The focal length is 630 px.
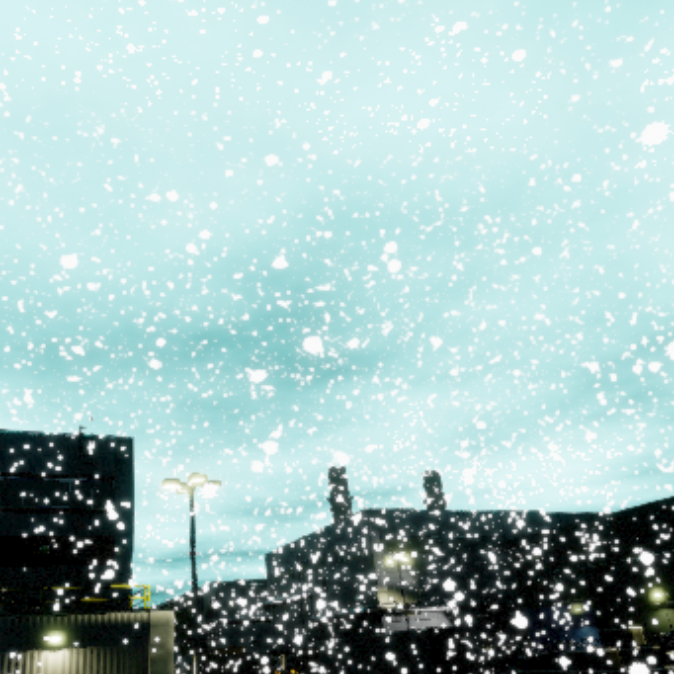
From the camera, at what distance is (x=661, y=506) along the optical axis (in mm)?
44548

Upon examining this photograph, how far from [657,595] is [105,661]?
29.7 metres

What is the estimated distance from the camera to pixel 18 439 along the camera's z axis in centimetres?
3150

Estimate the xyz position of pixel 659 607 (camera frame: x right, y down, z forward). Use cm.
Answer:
(1758, 1529, 3590)

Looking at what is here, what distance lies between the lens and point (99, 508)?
31.9 m

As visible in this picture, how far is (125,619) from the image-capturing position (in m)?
23.0

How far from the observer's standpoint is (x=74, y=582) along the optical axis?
29.2 m

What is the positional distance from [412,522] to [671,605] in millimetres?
27466

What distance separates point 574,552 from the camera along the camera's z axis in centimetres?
5099

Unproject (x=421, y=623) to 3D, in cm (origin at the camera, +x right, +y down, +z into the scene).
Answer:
(741, 2615, 5579)

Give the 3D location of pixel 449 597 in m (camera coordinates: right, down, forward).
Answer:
(10.24, 24.76, 58.41)

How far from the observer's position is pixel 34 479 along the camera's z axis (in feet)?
102

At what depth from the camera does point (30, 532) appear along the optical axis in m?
29.7

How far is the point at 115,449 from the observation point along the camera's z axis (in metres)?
33.7
